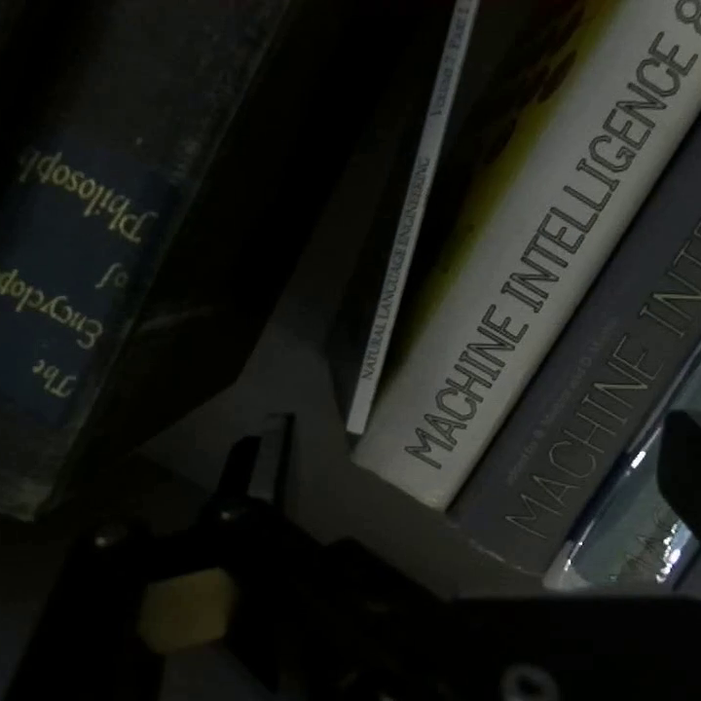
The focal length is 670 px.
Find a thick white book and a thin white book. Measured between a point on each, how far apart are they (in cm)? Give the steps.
Thick white book: at (548, 253), depth ~ 22.5 cm
Thin white book: at (410, 225), depth ~ 20.4 cm
Difference in the image plane ~ 4.9 cm
Depth difference = 22.5 - 20.4 = 2.1 cm
Straight-line distance = sqrt(difference in the image plane**2 + depth difference**2) = sqrt(4.9**2 + 2.1**2) = 5.3 cm
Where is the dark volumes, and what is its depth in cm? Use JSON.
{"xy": [67, 243], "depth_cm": 15.2}
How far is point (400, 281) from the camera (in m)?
0.207
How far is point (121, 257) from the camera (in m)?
0.152
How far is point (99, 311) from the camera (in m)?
0.154
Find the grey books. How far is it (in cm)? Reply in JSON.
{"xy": [694, 274], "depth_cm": 22.0}
